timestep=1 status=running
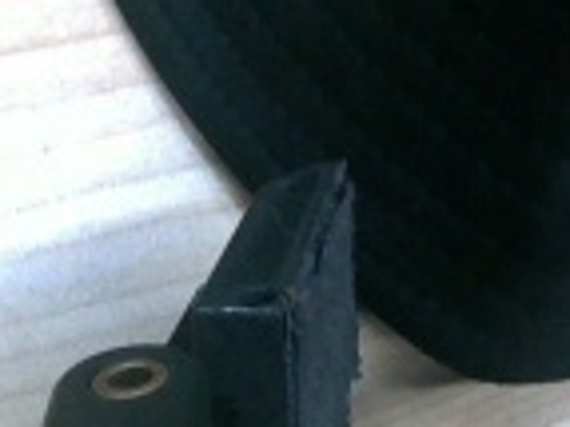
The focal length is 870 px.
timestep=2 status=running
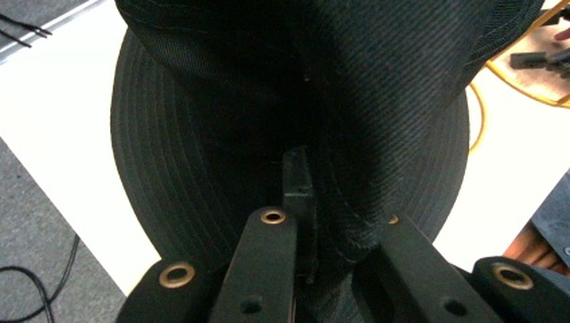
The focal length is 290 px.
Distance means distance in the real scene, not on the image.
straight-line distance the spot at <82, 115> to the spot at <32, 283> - 88.7 centimetres
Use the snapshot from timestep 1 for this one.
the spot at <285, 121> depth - 15.2 centimetres
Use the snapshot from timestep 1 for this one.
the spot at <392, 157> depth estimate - 14.9 centimetres
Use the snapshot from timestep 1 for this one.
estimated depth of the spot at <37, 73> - 15.9 centimetres
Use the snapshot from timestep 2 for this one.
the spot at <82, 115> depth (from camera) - 37.9 centimetres
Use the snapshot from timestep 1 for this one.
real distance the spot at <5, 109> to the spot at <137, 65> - 2.3 centimetres
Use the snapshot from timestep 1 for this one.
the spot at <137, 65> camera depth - 16.2 centimetres
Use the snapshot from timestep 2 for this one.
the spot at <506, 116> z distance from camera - 41.4 centimetres
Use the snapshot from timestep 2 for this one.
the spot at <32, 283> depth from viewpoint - 92.3 centimetres
